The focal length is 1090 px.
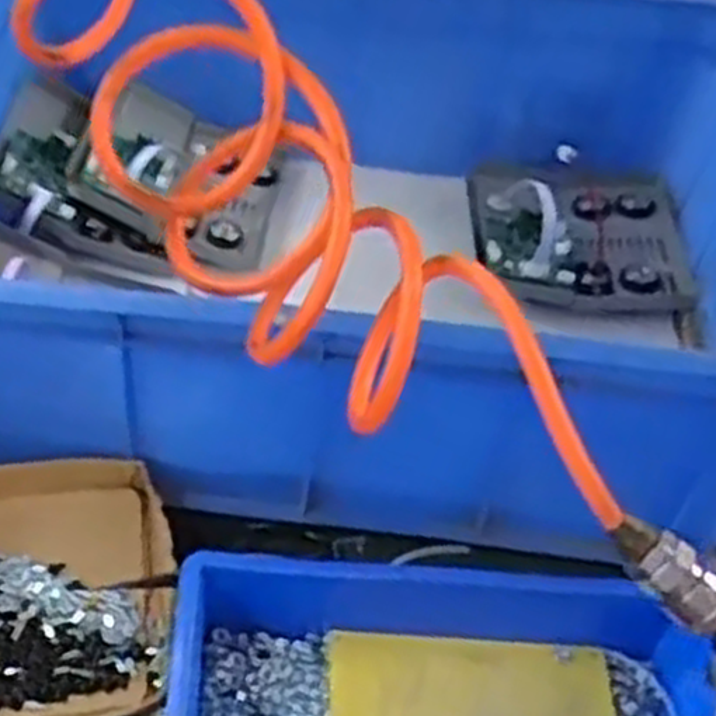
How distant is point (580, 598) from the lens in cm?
65.4

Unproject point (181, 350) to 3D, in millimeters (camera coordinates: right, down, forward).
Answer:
(-104, -4, 635)

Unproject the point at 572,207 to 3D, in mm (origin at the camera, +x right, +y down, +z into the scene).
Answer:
(181, -129, 991)

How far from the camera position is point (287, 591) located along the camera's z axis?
63.4cm

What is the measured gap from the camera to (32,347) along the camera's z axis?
0.64 meters

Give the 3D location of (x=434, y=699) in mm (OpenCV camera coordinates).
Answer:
(43, 198, 633)

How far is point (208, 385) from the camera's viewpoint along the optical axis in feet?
2.17

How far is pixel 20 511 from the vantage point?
695 millimetres

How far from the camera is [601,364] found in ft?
2.03

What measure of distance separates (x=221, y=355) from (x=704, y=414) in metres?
0.28

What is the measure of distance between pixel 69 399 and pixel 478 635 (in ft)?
0.96

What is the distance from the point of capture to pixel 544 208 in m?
0.89

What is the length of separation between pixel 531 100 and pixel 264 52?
21.54 inches

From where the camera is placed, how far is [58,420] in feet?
2.30

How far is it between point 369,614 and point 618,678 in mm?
153

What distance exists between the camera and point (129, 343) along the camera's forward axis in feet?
2.06
